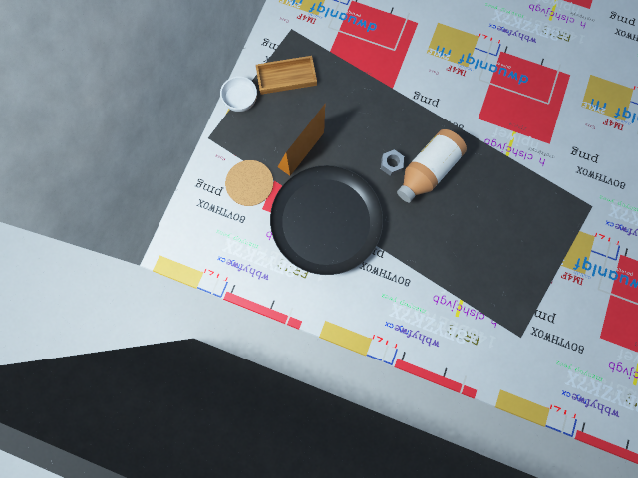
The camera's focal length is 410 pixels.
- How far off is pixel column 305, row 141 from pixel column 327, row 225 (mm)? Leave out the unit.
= 153
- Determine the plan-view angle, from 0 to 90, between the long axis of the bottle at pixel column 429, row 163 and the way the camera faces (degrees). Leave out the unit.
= 39
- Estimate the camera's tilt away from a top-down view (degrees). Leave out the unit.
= 11
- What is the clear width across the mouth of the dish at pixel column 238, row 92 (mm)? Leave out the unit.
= 63
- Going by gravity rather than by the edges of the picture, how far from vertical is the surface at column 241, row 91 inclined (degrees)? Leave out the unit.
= 90
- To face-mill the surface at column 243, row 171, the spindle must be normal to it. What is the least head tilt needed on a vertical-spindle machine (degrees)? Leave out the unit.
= 0
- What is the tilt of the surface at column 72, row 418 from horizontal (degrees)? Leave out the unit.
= 90
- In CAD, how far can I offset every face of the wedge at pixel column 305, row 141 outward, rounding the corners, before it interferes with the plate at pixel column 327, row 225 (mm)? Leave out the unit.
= 10
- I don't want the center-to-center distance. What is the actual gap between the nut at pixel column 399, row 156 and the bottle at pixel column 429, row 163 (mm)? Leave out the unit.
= 7
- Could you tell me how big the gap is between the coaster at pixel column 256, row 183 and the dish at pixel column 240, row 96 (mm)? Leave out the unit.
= 97
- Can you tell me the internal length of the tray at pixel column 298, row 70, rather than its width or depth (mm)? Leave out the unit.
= 102
